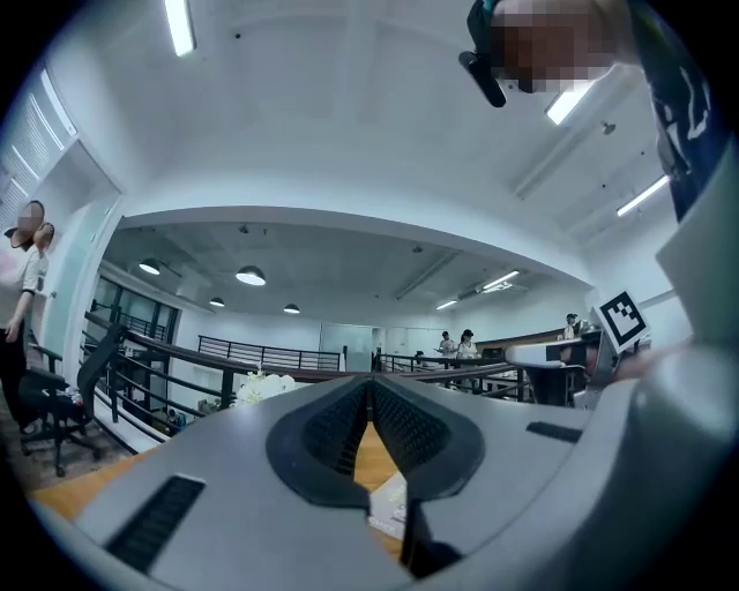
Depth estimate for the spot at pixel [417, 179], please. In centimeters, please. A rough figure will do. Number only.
162
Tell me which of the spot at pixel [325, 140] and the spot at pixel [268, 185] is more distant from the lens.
spot at pixel [325, 140]
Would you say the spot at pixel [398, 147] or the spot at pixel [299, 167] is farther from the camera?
spot at pixel [398, 147]
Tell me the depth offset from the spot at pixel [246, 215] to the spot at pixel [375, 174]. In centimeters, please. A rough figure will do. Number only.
29
